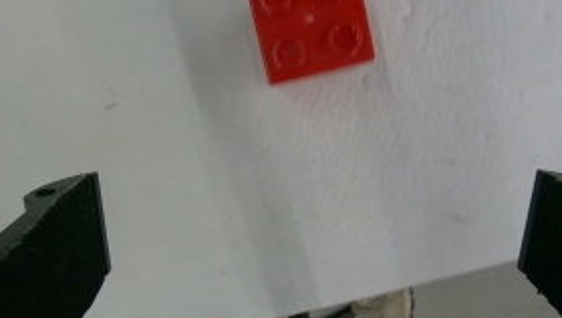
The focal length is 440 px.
> distance from camera to the spot at pixel (x=246, y=71)?
171 mm
> the camera and the spot at pixel (x=162, y=153) less than 300 mm apart? Yes or no?
yes
> What's the distance from my viewpoint to the spot at pixel (x=61, y=121)?
175 mm
